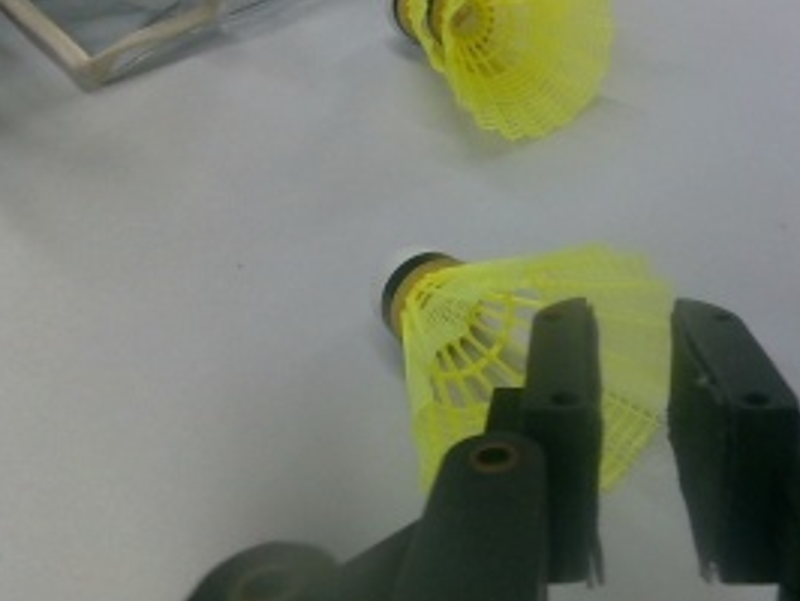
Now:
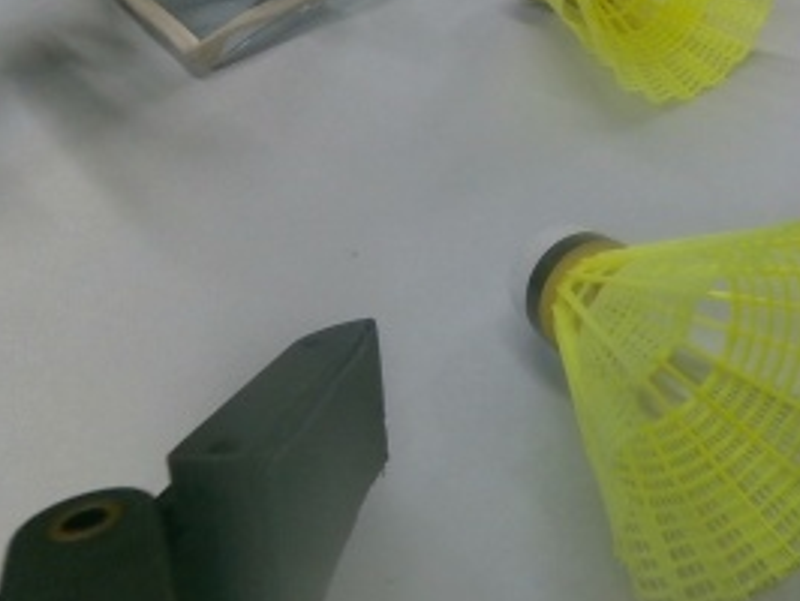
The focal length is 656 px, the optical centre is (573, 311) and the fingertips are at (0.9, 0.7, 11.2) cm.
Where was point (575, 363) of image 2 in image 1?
[409, 358]
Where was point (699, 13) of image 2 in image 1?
[553, 62]
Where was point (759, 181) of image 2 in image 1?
[589, 210]
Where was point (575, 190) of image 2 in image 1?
[436, 214]
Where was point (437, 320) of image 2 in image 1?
[310, 324]
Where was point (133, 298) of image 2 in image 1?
[22, 304]
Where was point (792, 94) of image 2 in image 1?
[625, 136]
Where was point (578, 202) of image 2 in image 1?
[437, 225]
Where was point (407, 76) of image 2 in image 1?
[295, 103]
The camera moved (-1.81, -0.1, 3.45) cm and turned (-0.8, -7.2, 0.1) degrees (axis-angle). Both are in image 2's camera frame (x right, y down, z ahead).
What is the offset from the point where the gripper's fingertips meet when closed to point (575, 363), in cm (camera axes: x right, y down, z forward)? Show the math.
In image 1: (409, 358)
Lens distortion: small
Without the rotation = (409, 358) rotated by (0.8, 7.2, -0.1) degrees = (495, 348)
Parallax in x = 495 - 575 = -80 px
Pixels from centre = 495 - 573 = -78 px
Depth = (focal length * move right - pixels from centre * move ahead) / parallax = (656 * (-1.81) - (-78) * 3.45) / (-80) = (-1187.36 - (-269.1)) / (-80) = -918.26 / (-80) = 11.5 cm
Right of the camera = (x - centre x) * depth / focal length = (575 - 573) * 11.5 / 656 = 0.0 cm
Down from the camera = (y - centre y) * depth / focal length = (363 - 311) * 11.5 / 656 = 0.9 cm
From the fingertips = (right, down, depth) - fingertips = (0.0, 0.9, 11.5) - (0.9, 0.7, 11.2) = (-0.9, 0.2, 0.3) cm
Between the fingers? yes
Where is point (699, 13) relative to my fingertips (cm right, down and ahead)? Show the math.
In image 1: (553, 62)
Lens distortion: small
Without the rotation = (553, 62) rotated by (0.8, 7.2, -0.1) degrees = (635, 50)
Parallax in x = 635 - 699 = -64 px
Pixels from centre = 635 - 573 = 62 px
Depth = (focal length * move right - pixels from centre * move ahead) / parallax = (656 * (-1.81) - 62 * 3.45) / (-64) = (-1187.36 - 213.9) / (-64) = -1401.26 / (-64) = 21.9 cm
Right of the camera = (x - centre x) * depth / focal length = (699 - 573) * 21.9 / 656 = 4.2 cm
Down from the camera = (y - centre y) * depth / focal length = (13 - 311) * 21.9 / 656 = -9.9 cm
From the fingertips = (right, down, depth) - fingertips = (4.2, -9.9, 21.9) - (0.9, 0.7, 11.2) = (3.3, -10.6, 10.7) cm
Between the fingers? no
